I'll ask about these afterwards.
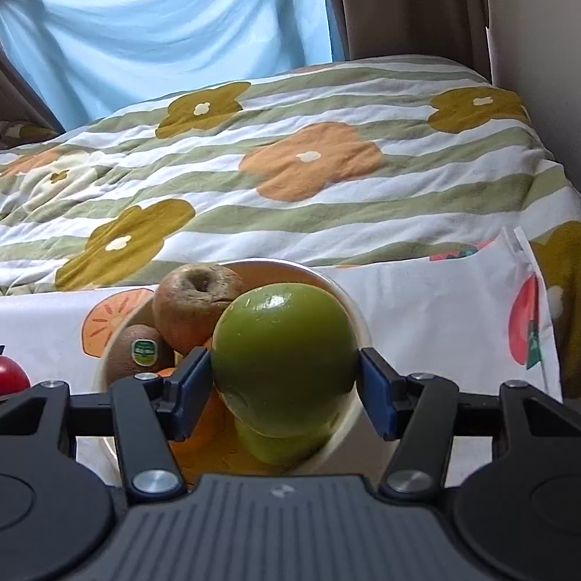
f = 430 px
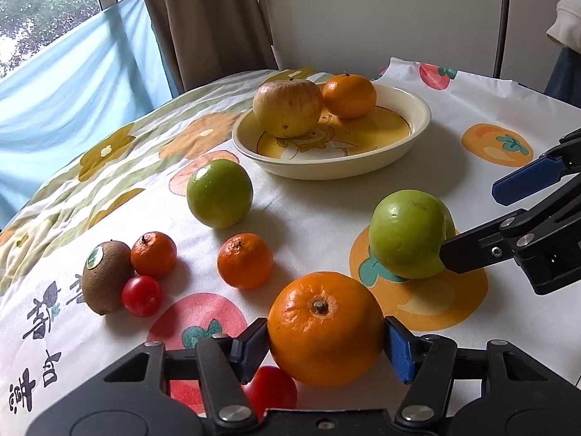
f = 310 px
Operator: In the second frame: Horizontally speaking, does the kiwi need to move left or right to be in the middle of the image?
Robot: Right.
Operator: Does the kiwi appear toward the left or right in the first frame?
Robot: Left.
